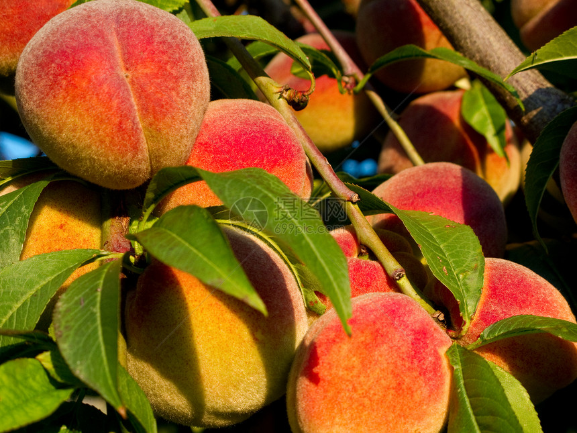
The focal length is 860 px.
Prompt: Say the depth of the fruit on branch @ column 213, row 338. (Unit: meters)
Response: About 0.321 m.

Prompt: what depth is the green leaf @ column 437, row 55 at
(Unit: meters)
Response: About 0.433 m.

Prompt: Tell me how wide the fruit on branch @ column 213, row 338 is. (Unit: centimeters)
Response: About 7.0 cm.

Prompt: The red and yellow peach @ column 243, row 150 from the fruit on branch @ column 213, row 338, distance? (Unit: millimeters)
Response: About 80 mm.

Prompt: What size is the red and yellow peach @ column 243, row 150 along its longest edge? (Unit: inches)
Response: About 2.5 in.

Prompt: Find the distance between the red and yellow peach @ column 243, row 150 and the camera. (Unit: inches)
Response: About 13.9 in.

